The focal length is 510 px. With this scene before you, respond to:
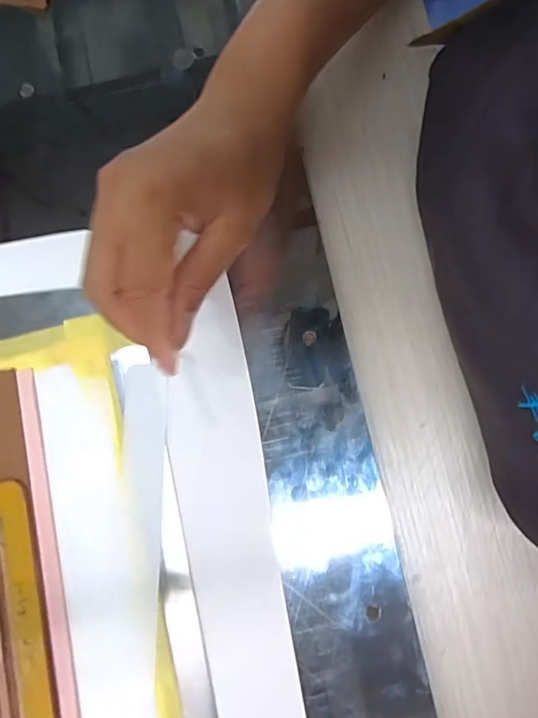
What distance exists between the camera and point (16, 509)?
323mm

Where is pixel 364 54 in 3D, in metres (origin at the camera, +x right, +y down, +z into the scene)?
(0.068, -0.216, 0.325)

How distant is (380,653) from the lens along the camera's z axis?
0.313 meters

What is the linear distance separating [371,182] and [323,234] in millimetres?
49

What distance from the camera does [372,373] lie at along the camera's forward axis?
32.0cm

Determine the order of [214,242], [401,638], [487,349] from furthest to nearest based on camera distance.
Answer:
[401,638], [487,349], [214,242]

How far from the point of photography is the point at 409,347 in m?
0.322

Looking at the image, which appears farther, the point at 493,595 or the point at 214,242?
the point at 493,595

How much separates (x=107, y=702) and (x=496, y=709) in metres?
0.218

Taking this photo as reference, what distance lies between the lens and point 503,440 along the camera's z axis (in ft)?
0.893

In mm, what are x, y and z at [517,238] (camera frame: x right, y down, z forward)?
(114, -57, 220)

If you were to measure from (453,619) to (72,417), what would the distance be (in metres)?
0.255

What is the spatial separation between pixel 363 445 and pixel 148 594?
5.83 inches

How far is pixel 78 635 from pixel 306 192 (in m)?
0.295

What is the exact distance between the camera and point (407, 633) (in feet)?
1.021

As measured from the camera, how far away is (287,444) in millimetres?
319

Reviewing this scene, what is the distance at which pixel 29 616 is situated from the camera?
31.9 cm

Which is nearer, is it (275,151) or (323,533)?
(275,151)

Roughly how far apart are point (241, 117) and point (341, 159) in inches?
4.61

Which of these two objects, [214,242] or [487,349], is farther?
[487,349]

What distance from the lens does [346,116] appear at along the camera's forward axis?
32.9 centimetres

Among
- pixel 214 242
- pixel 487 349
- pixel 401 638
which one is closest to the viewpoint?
pixel 214 242

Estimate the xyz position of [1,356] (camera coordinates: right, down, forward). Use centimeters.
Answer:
(-16.3, -0.7, 32.7)
